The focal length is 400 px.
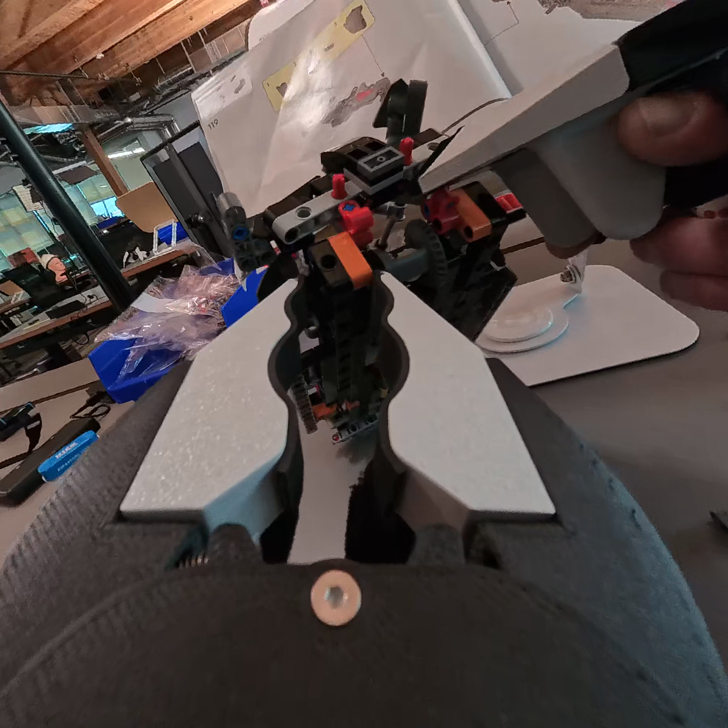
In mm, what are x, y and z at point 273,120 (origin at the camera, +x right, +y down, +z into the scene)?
(-78, -210, 318)

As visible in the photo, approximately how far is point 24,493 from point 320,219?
1.861 ft

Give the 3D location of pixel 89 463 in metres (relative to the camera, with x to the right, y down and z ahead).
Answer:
(-0.048, 0.017, 0.069)

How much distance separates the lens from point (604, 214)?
5.27 inches

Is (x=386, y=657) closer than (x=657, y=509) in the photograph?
Yes

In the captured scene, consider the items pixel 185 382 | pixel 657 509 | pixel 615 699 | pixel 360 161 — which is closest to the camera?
pixel 615 699

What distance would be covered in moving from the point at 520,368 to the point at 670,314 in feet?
0.410

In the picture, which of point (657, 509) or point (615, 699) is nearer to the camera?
point (615, 699)

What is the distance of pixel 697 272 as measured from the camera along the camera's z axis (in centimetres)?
15.9

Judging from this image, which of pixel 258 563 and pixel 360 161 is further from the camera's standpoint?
pixel 360 161

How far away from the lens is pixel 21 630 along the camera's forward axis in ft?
0.169

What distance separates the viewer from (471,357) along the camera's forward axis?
96 mm

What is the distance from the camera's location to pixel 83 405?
0.643 m

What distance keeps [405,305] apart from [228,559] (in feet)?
0.250

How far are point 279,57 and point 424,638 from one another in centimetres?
40.5

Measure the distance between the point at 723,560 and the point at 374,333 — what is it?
19.3cm

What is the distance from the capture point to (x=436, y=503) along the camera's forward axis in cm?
6.9

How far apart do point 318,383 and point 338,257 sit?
2.91 inches

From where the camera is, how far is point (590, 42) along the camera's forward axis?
0.246 m

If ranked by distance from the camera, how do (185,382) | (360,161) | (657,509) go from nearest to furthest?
(185,382)
(360,161)
(657,509)

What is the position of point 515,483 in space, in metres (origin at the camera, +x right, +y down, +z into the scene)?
(0.025, 0.019, 0.071)

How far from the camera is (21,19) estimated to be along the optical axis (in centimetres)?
356.8

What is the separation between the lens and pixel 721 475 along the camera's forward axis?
0.235 meters
